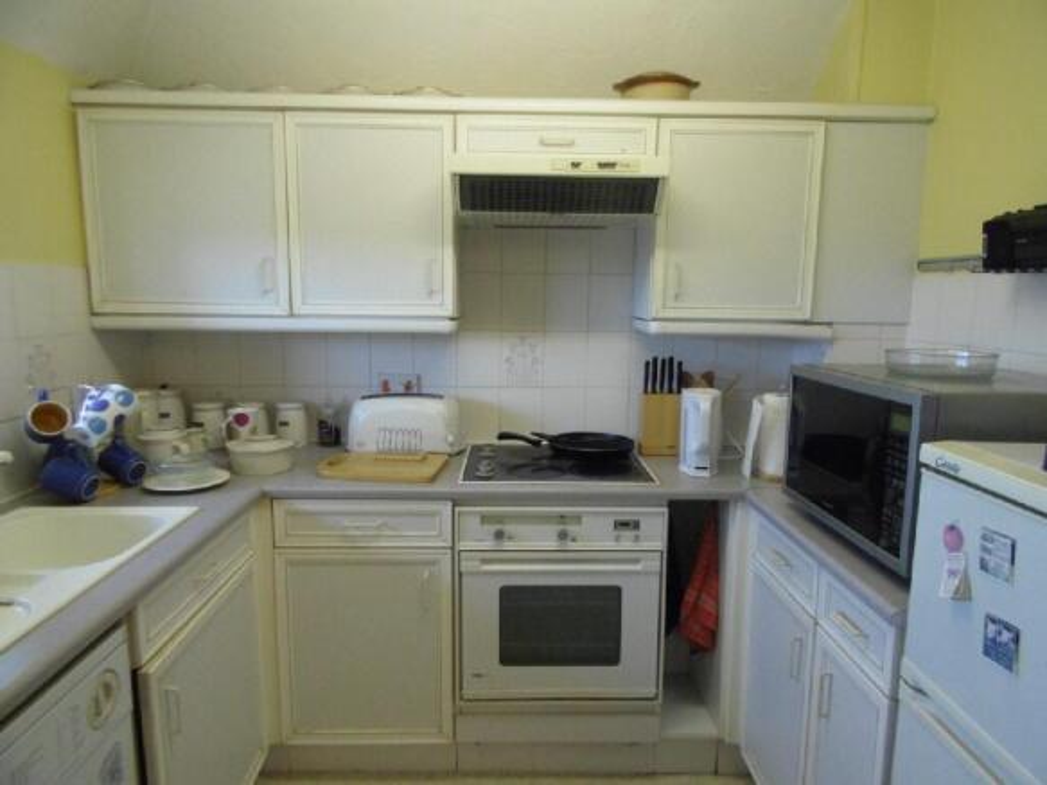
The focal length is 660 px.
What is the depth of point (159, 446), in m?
2.040
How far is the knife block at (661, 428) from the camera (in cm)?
223.5
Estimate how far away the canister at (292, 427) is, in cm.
233.4
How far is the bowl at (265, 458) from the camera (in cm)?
204.8
